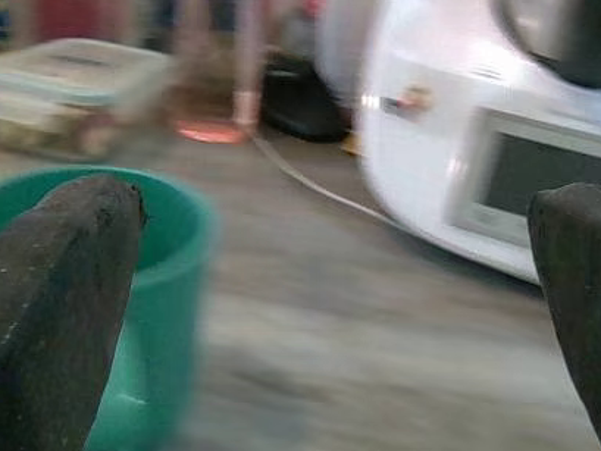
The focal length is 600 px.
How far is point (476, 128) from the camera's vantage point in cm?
39.0

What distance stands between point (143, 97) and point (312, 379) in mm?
278

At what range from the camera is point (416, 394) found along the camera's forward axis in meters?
0.283

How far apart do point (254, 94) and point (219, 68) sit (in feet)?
0.140

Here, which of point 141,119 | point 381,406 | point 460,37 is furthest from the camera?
point 141,119

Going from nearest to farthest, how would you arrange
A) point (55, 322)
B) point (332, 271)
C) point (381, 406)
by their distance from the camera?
1. point (55, 322)
2. point (381, 406)
3. point (332, 271)

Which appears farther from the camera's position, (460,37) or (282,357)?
(460,37)

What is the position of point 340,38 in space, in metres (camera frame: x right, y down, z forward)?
(0.037, -0.179, 0.559)

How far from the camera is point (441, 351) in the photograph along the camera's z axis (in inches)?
12.35

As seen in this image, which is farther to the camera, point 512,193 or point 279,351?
point 512,193

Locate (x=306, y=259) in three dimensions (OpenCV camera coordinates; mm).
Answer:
(3, 21, 375)

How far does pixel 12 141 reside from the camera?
0.433 meters

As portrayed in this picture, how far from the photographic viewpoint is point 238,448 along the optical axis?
242 millimetres

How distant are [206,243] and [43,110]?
0.873ft

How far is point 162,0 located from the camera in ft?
2.020

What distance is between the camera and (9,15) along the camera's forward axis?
1.824 ft

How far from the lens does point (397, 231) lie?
423 millimetres

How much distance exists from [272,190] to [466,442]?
0.246 meters

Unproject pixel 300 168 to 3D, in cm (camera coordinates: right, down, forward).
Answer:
(-0.1, -4.9, 49.8)

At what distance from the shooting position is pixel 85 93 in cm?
40.5

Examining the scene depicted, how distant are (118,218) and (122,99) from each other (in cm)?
36.6

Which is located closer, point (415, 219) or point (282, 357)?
point (282, 357)

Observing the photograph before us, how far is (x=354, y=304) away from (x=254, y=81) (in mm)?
261
